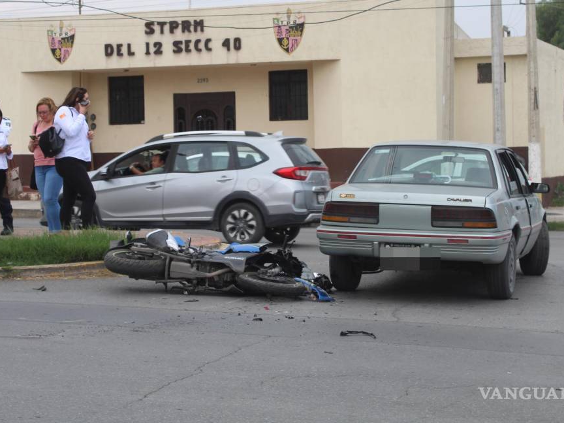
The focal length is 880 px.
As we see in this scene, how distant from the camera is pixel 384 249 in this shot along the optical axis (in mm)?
8079

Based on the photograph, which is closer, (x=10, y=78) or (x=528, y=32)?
(x=528, y=32)

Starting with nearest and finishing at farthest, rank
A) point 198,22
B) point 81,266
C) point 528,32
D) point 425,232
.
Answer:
point 425,232 < point 81,266 < point 528,32 < point 198,22

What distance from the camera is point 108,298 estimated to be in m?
8.52

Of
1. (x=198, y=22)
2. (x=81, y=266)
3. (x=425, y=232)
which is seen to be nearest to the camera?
(x=425, y=232)

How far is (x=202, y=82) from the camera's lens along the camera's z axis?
2643 centimetres

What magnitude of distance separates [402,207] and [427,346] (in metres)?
1.77

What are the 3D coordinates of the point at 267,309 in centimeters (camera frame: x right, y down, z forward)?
(-13, 88, 795)

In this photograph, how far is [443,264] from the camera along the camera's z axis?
27.3 feet

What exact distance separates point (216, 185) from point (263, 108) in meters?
13.2

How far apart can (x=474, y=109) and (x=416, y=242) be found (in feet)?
54.7

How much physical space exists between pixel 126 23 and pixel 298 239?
41.8 feet

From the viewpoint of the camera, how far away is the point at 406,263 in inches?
318

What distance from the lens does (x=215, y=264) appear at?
27.8 ft

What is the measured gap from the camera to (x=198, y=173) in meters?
13.2

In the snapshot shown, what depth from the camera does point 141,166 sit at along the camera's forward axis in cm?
1358

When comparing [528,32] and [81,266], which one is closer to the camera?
[81,266]

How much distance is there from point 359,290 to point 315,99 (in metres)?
15.8

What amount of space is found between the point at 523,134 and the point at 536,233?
544 inches

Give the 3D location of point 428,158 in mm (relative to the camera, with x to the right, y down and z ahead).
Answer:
(1476, -536, 8920)

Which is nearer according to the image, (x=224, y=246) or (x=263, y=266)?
(x=263, y=266)

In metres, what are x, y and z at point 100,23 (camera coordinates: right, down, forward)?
(-5.21, -5.40, 25.39)

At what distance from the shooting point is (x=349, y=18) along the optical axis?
77.1ft
